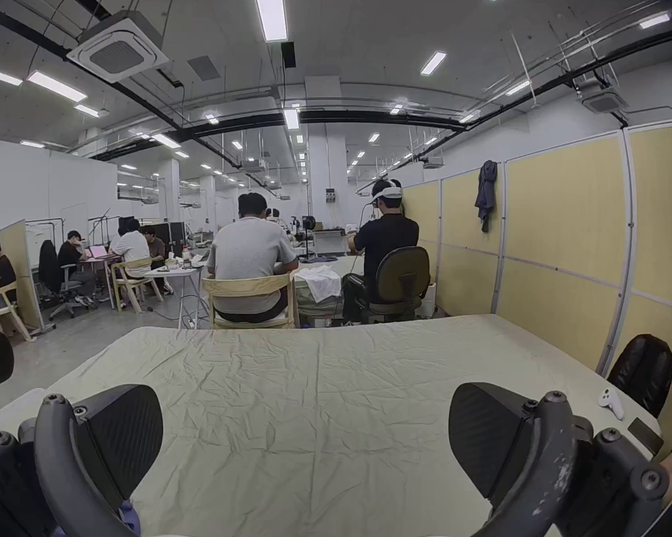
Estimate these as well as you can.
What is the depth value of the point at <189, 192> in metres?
6.82 metres
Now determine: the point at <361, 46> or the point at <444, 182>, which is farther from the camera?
the point at <361, 46>
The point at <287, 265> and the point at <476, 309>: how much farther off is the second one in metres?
0.43 metres
